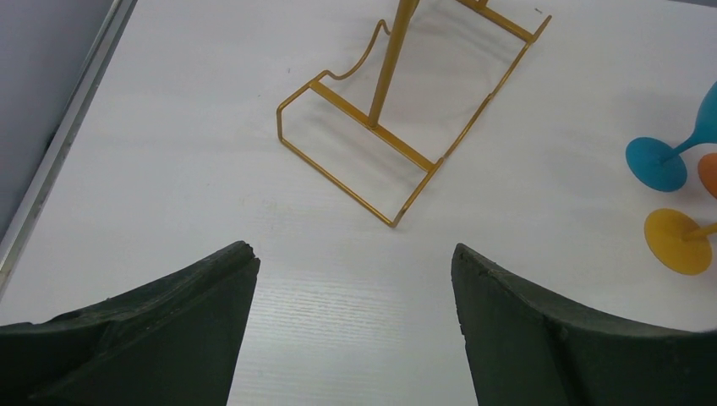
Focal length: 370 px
[request] Could you tell me how far to the left or right the gold rack seen at (419, 158) is from the fingers (centimetres)? No need to be exact. Return JSON. Positive means left.
[reply] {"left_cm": -6}
[request] How much reach is still needed along the approach axis to get level with the gold rack seen at (419, 158) (centimetres)? No need to be exact. Return JSON.
[reply] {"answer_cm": 17}
